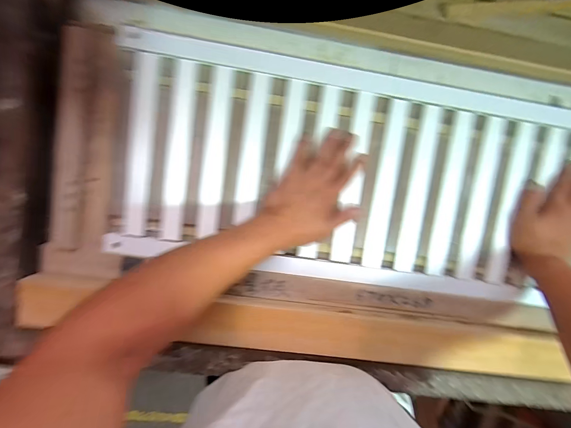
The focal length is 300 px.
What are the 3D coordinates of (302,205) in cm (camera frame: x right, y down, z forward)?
(2.2, -1.0, 38.4)

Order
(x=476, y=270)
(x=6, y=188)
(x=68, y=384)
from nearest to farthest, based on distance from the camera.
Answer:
1. (x=68, y=384)
2. (x=6, y=188)
3. (x=476, y=270)

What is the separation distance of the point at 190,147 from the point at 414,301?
37.3 cm

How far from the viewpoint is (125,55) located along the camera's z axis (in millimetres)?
392

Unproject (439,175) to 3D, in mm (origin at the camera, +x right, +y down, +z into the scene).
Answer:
(215, -54, 410)

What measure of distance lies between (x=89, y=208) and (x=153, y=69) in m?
0.194

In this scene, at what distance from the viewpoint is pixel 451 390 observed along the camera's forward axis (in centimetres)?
39.7

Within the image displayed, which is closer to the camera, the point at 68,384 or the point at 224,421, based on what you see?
the point at 68,384

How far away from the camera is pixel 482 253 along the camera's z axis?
417 mm

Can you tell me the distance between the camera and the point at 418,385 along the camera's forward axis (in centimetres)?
39.9

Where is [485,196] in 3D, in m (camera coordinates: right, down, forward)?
(0.283, -0.024, 0.410)

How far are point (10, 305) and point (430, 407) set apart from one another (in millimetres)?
1174

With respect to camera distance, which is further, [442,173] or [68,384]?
[442,173]

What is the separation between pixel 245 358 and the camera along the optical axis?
0.393 metres

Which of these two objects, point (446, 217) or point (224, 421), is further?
point (446, 217)

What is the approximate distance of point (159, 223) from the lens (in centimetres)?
41.2

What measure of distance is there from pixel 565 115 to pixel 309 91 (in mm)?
367

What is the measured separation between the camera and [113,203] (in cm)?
40.8

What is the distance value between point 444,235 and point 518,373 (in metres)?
0.230

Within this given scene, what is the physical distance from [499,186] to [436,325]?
0.709 feet

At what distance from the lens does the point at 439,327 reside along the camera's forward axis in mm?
411

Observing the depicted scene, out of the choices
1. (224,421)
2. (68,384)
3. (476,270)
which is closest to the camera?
(68,384)

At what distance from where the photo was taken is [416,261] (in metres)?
0.422
